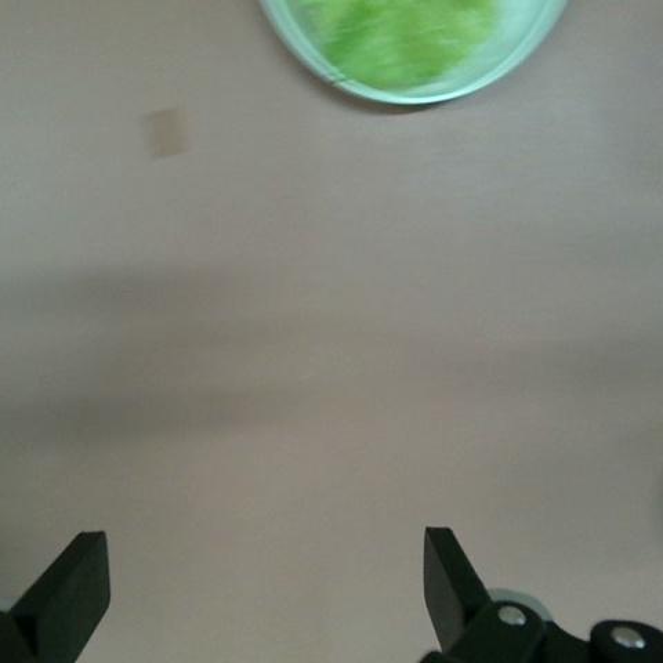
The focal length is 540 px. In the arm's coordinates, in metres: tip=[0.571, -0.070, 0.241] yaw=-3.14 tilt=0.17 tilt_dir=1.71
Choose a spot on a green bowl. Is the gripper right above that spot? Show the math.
Green bowl: pixel (524, 24)
Going straight down, the gripper lands at: (280, 334)
Gap right in the picture ≈ 0.163 m
Gap up in the picture ≈ 0.207 m
Picture right, in the arm's axes = (cos(yaw), sin(yaw)) = (cos(-3.14), sin(-3.14)) = (-1.000, -0.002)
Picture up, in the arm's axes = (-sin(yaw), cos(yaw)) = (0.002, -1.000)
Move = gap right · picture right + gap up · picture up = 0.163 · (-1.000, -0.002) + 0.207 · (0.002, -1.000) = (-0.163, -0.207) m
Goal = tip + move = (0.571, -0.070) + (-0.163, -0.207) = (0.408, -0.277) m
Length of the move = √((-0.163)² + (-0.207)²) = 0.263 m
Lined up (within 0.02 m)? 0.263 ≥ 0.02, so no
